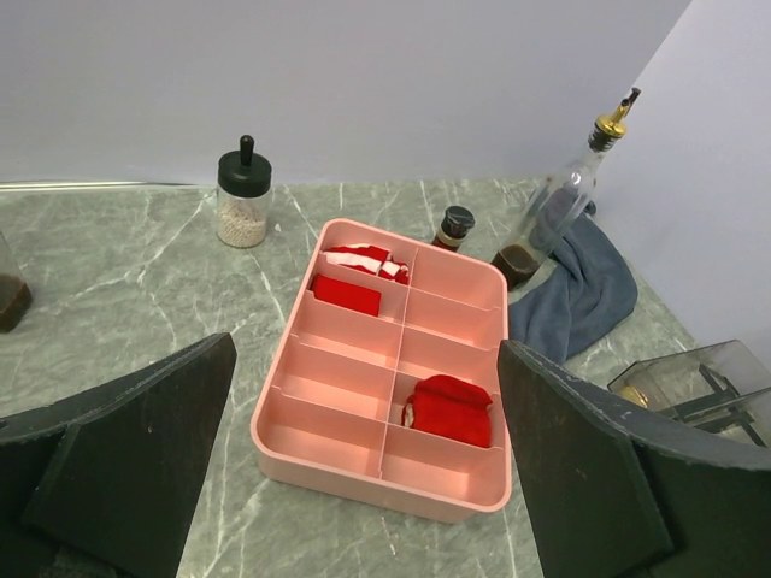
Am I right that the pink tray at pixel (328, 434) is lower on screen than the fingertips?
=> Yes.
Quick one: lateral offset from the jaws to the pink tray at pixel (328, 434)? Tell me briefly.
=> About 0.052 meters to the left, I think.
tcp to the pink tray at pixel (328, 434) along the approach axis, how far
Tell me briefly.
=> Close to 0.110 meters.
